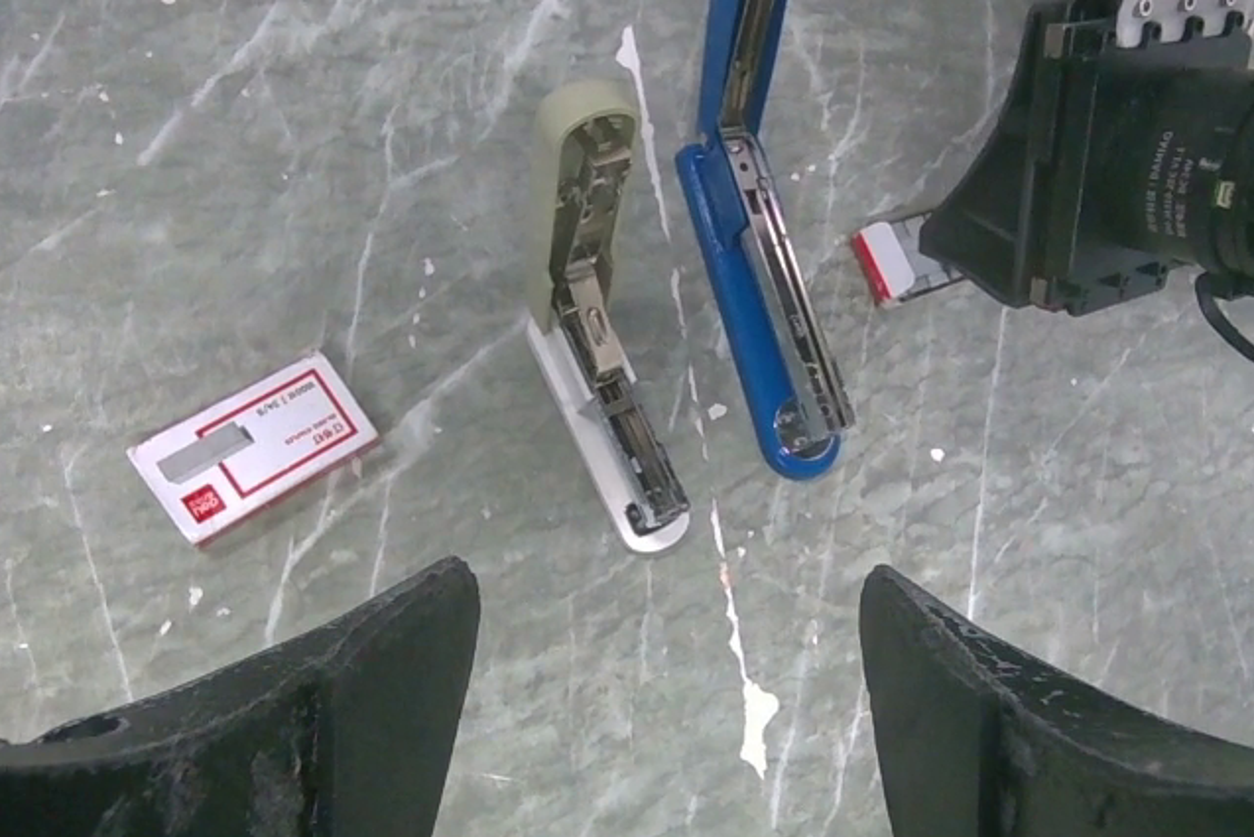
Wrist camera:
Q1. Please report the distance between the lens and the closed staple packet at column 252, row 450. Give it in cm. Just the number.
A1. 28.2

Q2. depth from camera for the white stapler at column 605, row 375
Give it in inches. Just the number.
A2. 12.4

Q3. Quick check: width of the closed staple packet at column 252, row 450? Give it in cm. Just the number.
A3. 3.7

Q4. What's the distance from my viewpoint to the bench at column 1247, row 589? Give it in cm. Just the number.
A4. 46.4

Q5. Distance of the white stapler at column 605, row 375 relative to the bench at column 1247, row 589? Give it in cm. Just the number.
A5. 38.0

